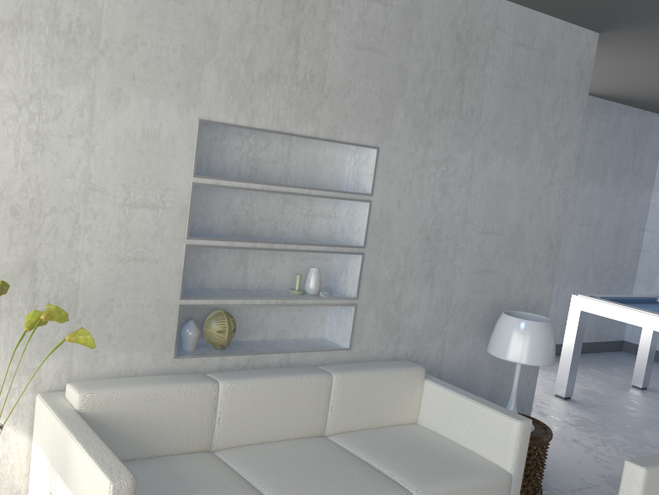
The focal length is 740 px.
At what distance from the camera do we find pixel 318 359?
11.6 ft

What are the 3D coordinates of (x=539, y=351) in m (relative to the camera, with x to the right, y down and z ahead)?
(1.05, 0.52, 3.70)

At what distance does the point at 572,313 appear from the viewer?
18.9ft

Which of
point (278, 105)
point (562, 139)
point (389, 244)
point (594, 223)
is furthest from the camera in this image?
point (594, 223)

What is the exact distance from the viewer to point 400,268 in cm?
373

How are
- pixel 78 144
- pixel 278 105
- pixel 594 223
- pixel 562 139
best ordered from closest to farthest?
pixel 78 144 → pixel 278 105 → pixel 562 139 → pixel 594 223

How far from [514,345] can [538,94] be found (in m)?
1.40

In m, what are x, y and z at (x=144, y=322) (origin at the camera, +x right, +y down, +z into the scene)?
(-0.74, 0.30, 2.98)

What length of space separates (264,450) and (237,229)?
100 cm

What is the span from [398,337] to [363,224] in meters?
0.64

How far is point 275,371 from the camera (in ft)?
10.4

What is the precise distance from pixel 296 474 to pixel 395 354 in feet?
3.72

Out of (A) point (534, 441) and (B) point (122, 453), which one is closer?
(B) point (122, 453)

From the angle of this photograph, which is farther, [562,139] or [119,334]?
[562,139]

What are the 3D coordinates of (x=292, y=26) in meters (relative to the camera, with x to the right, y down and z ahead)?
(-0.15, -0.92, 3.15)

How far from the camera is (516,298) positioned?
4297 mm

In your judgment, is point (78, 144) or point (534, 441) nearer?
point (78, 144)

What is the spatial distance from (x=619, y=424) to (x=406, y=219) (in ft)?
8.98

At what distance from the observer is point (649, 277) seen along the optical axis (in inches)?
308

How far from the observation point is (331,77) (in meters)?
3.30

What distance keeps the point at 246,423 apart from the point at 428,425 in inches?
39.4

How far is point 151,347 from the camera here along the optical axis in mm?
3011

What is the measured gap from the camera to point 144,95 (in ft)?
9.27
